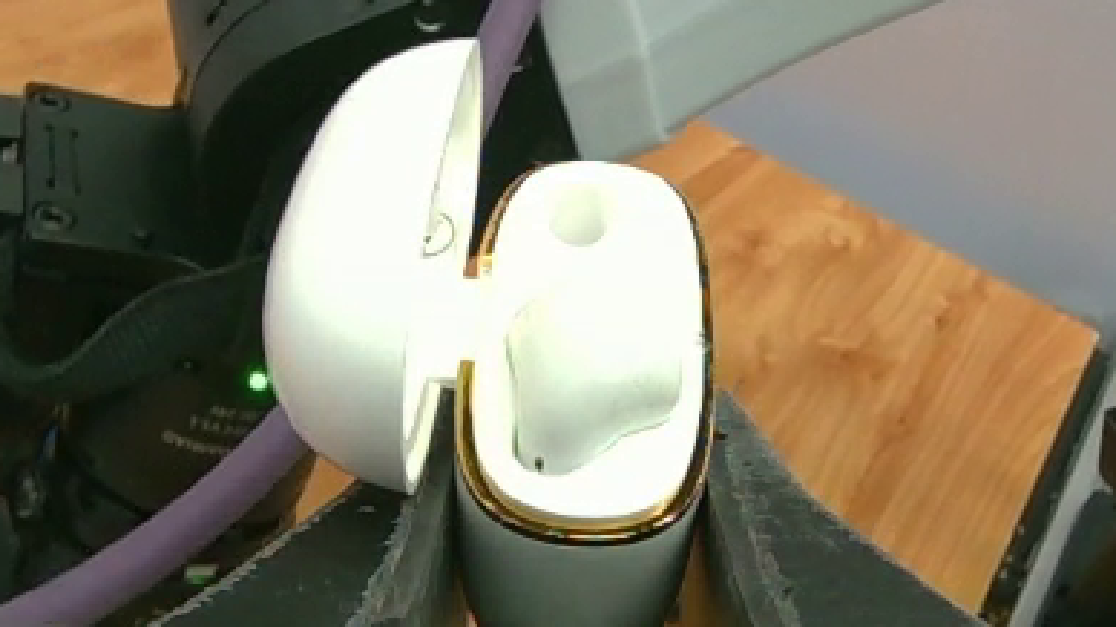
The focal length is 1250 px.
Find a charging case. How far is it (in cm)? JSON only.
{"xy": [533, 317], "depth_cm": 11.0}
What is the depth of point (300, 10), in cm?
20.2
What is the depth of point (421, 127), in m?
0.107
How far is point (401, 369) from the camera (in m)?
0.093
